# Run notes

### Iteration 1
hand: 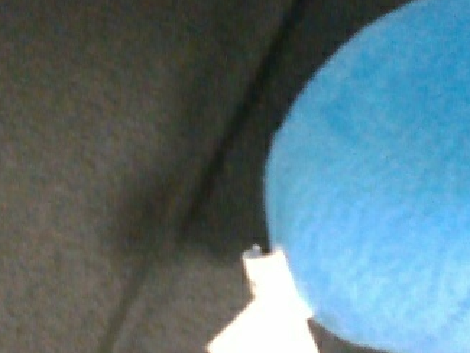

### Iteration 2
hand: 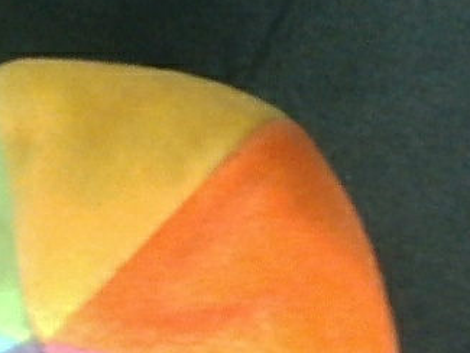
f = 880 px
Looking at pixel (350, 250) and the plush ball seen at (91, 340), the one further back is pixel (350, 250).
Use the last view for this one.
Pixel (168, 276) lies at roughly 127 millimeters from the camera.
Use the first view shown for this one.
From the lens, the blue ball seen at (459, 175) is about 136 millimeters away.
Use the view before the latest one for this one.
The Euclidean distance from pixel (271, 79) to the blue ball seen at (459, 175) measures 75 millimeters.
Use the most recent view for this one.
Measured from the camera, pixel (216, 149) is 141 millimeters away.
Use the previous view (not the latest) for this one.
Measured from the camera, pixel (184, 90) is 203 millimeters away.
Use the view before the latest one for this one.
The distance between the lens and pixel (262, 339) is 144 millimeters.
